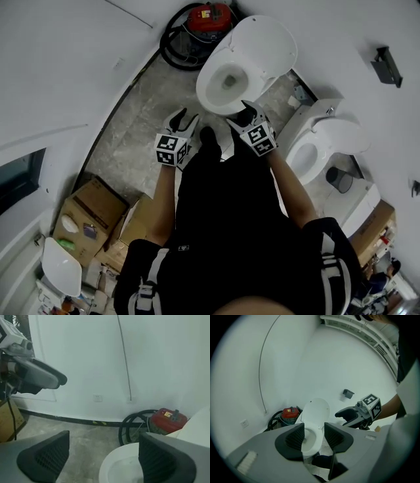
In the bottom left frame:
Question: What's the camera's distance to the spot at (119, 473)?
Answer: 48.3 centimeters

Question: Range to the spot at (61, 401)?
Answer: 103.7 centimeters

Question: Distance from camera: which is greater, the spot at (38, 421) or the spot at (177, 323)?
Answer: the spot at (38, 421)

